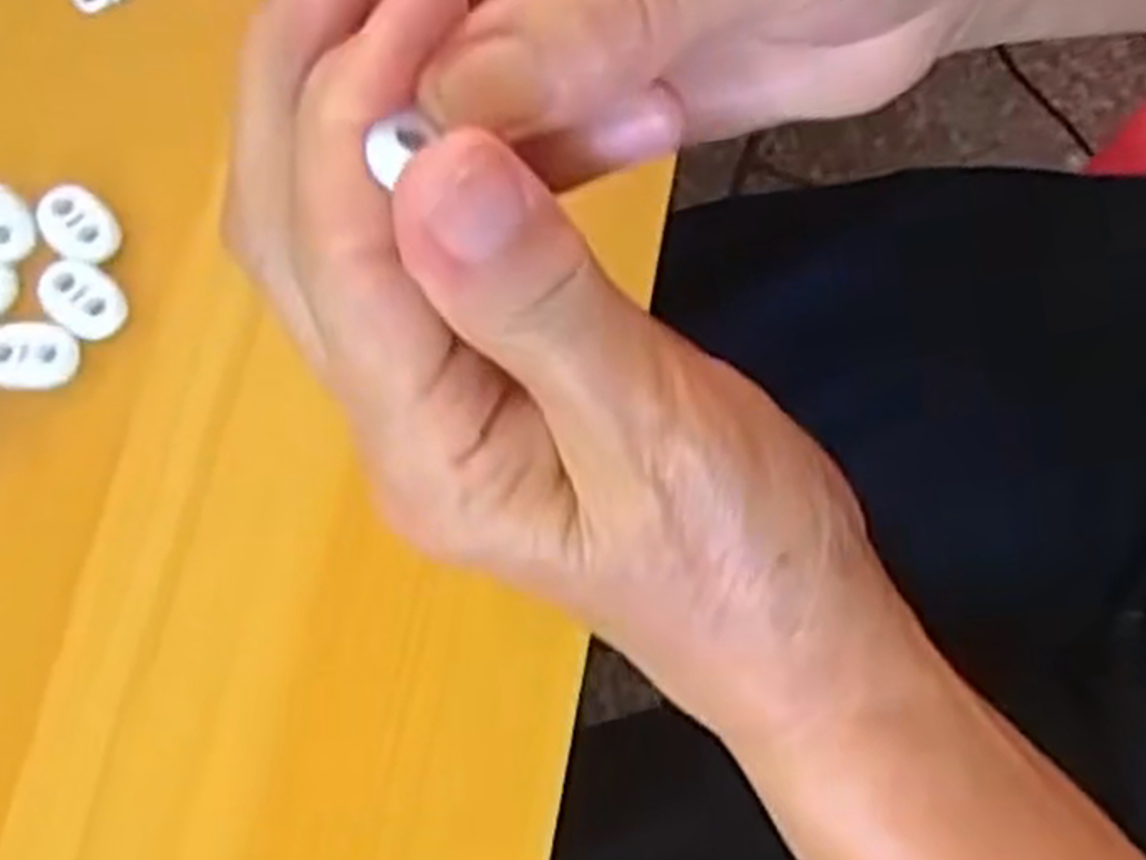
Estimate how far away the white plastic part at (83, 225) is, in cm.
29.8
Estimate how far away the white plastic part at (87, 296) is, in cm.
29.1
